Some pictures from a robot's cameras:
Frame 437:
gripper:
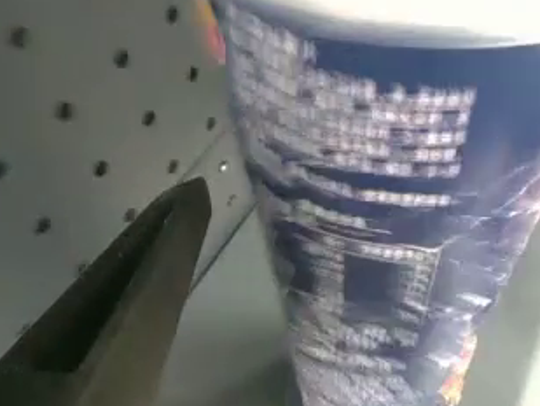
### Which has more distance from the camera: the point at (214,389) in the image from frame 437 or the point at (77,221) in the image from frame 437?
the point at (214,389) in the image from frame 437

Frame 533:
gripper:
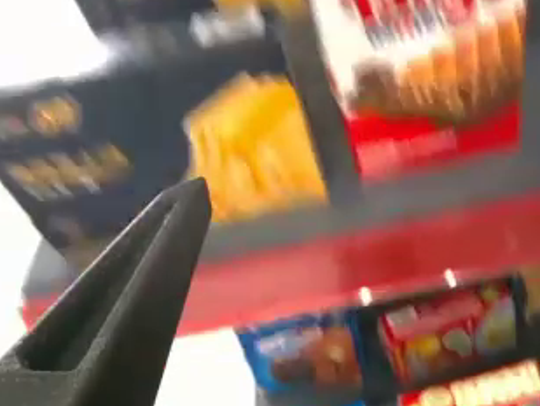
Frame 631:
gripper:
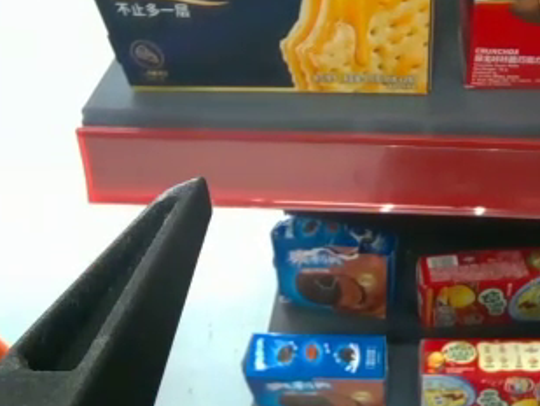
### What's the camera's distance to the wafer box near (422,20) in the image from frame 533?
255 mm

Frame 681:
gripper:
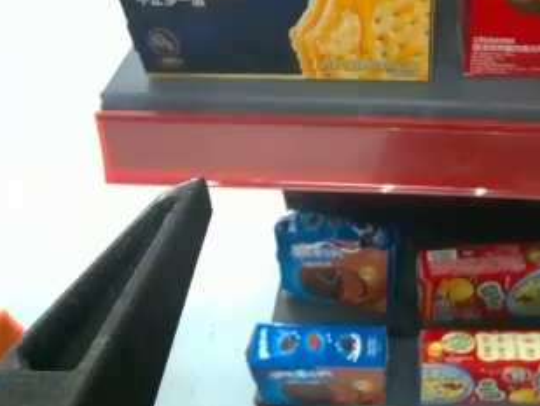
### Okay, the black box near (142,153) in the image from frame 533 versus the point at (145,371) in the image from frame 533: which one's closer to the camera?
the point at (145,371) in the image from frame 533

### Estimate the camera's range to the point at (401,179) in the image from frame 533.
305 mm

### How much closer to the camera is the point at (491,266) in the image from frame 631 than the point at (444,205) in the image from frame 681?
87 mm

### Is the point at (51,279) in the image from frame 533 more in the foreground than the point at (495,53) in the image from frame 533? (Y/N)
N

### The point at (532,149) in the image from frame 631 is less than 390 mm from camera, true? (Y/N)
Y

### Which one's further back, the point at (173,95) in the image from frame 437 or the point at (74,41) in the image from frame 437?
the point at (173,95) in the image from frame 437

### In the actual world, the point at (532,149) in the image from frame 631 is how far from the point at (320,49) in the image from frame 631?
108 mm

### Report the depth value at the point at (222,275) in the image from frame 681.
1355 mm

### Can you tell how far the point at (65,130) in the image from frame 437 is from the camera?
177 mm

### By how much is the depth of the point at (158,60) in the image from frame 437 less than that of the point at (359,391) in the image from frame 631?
313 mm

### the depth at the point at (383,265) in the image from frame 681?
600 mm

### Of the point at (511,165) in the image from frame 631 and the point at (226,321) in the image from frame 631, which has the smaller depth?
the point at (511,165) in the image from frame 631

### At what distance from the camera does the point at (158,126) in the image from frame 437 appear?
211 mm

